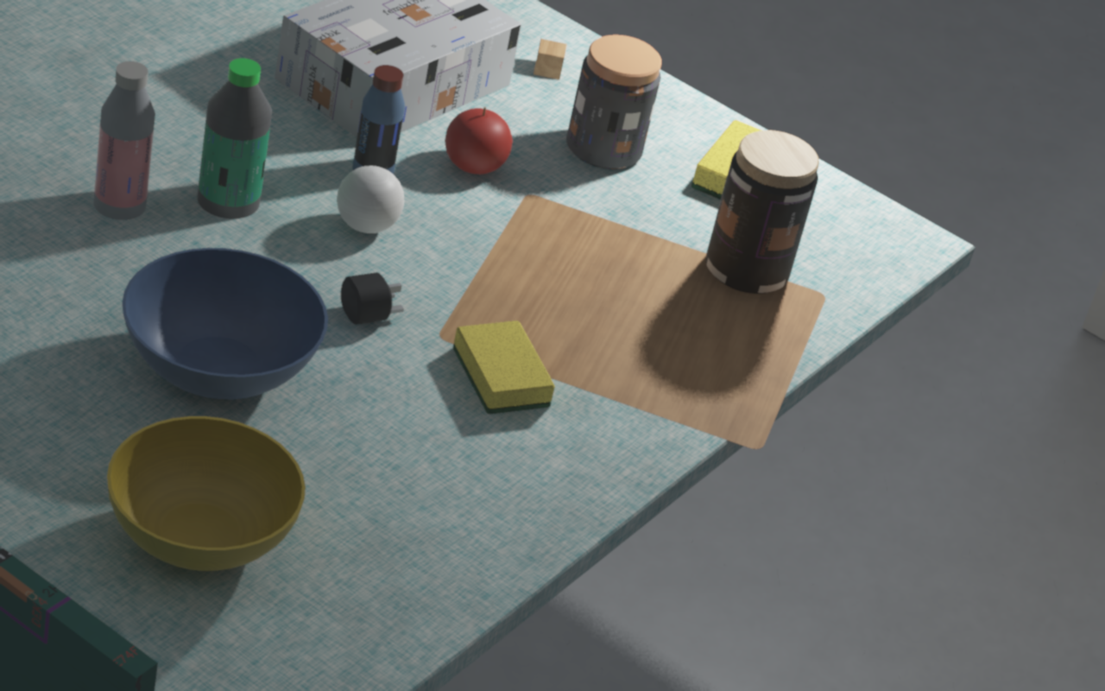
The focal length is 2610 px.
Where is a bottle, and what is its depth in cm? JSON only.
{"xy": [381, 120], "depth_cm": 262.2}
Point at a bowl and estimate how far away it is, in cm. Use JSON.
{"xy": [224, 320], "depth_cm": 243.6}
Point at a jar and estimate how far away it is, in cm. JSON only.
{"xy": [614, 102], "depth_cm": 270.2}
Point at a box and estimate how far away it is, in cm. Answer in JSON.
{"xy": [402, 36], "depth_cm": 274.1}
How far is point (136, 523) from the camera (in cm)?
213.5
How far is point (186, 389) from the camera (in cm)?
232.3
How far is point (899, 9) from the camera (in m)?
4.441
